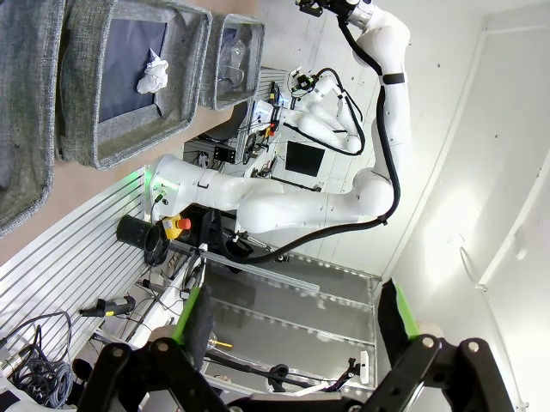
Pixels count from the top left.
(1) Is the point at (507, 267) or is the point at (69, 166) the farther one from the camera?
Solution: point at (507, 267)
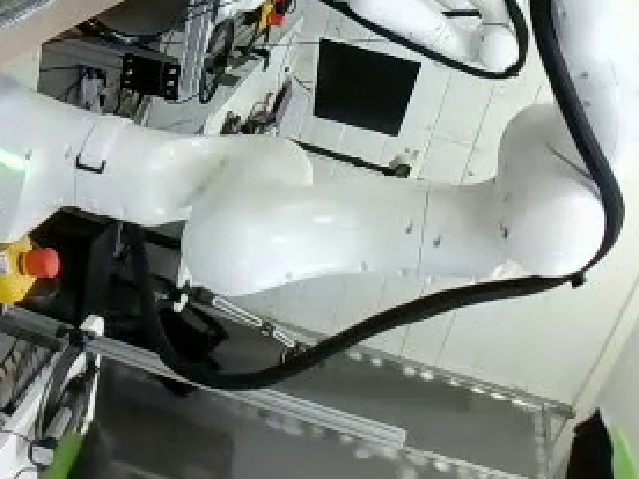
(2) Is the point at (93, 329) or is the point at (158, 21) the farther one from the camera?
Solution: point at (158, 21)
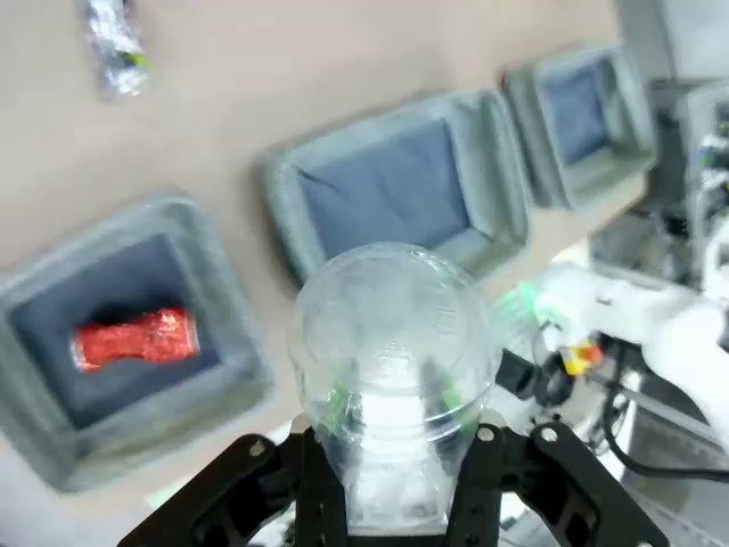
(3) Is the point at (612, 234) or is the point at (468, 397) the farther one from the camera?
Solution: point at (612, 234)
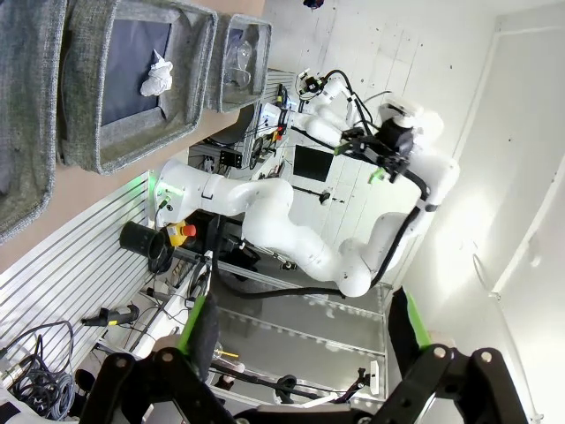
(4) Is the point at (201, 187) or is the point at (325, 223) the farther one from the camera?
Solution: point at (325, 223)
